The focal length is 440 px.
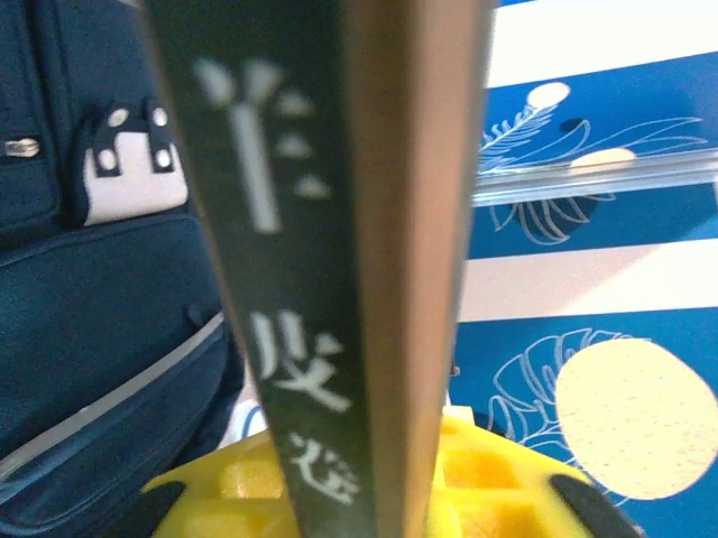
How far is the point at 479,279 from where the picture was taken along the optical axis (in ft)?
2.58

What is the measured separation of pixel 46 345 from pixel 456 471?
0.25 metres

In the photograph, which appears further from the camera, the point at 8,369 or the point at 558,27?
the point at 558,27

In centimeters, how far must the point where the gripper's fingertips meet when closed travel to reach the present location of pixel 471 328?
70.7

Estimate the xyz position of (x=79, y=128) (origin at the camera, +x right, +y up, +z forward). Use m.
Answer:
(-0.178, 0.088, 0.277)

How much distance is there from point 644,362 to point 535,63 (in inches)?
19.54

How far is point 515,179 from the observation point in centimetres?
78.2

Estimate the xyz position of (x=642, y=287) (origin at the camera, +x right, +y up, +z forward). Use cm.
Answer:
(46.5, -3.5, 72.1)

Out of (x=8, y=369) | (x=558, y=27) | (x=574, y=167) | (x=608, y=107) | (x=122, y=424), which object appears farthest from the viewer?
(x=574, y=167)

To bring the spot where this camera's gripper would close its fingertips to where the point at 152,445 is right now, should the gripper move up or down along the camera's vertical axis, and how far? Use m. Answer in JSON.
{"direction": "down", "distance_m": 0.094}

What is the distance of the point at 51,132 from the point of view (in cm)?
26.1

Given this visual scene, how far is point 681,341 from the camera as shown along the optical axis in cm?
68.7

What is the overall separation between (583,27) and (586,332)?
1.542 ft

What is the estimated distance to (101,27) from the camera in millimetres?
289

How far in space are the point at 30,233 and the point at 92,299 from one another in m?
0.05

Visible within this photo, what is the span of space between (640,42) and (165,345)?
572mm

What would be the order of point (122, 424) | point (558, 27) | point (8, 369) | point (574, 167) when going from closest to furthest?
point (8, 369)
point (122, 424)
point (558, 27)
point (574, 167)

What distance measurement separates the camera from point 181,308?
1.191ft

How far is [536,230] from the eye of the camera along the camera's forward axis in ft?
2.58

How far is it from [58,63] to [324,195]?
305 millimetres

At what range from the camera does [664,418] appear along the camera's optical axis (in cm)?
66.7

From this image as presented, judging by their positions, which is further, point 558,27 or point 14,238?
point 558,27

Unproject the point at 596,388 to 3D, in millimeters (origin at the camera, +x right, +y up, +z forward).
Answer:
(379, -196, 702)

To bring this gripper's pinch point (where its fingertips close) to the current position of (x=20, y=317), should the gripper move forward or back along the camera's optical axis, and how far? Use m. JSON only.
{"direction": "forward", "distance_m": 0.132}

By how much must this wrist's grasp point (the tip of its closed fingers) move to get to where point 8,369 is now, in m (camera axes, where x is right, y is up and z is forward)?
(-0.177, -0.017, 0.125)

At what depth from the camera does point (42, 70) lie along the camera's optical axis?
9.98 inches

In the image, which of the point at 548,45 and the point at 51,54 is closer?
the point at 51,54
